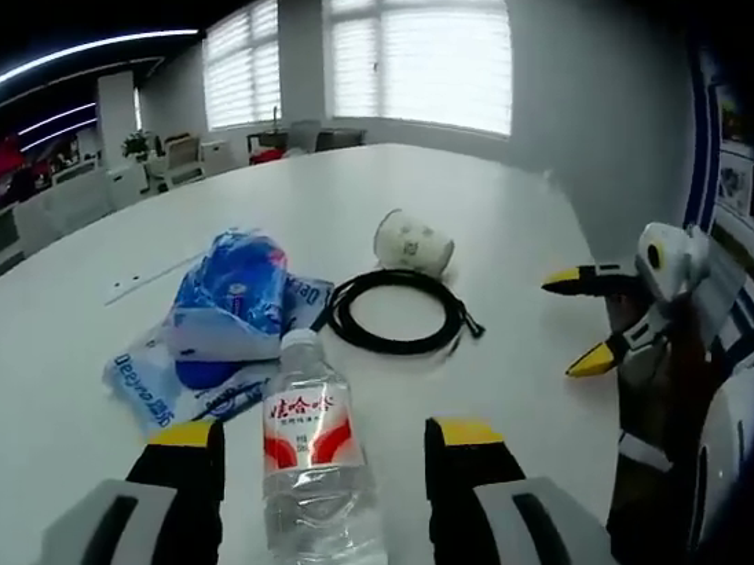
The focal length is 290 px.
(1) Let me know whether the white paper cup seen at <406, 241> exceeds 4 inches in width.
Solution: no
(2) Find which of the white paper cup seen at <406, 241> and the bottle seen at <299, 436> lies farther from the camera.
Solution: the white paper cup
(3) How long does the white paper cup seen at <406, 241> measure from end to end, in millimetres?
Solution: 93 millimetres
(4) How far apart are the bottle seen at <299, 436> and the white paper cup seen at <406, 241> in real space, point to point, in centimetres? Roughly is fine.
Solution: 26 centimetres
